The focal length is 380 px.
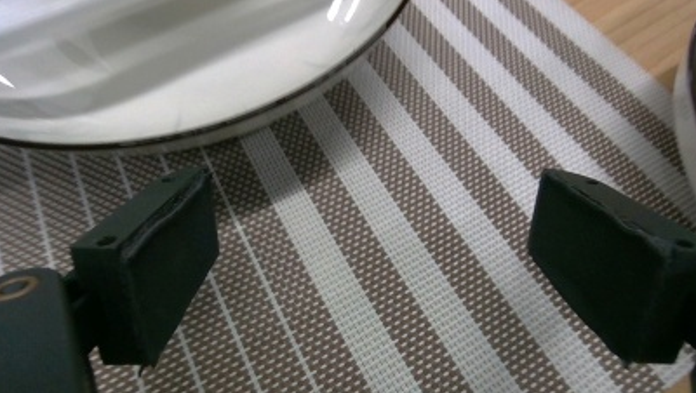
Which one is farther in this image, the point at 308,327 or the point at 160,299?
the point at 308,327

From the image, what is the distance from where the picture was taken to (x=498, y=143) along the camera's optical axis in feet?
0.422

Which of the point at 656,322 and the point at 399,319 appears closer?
the point at 656,322

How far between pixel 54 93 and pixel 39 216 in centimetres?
4.1

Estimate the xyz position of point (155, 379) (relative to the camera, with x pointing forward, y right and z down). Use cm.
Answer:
(9.5, -4.9, 4.7)

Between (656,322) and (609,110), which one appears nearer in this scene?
(656,322)

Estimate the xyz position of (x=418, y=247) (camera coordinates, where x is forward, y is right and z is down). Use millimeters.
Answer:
(112, 21, 15)

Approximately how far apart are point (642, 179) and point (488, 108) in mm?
55

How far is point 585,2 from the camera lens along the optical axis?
0.161 m

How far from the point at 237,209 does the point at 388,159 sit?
51mm

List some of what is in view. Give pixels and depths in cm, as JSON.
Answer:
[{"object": "striped placemat", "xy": [399, 244], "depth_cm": 11.2}, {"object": "plate", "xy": [155, 61], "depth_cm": 13.0}]

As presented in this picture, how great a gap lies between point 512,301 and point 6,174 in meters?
0.159

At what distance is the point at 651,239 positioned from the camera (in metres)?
0.062

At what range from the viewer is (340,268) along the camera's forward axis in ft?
0.357

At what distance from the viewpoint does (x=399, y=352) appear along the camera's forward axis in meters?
0.100

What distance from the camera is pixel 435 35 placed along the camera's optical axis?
14.9cm

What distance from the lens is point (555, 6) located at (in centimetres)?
15.9

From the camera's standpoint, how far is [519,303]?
106mm
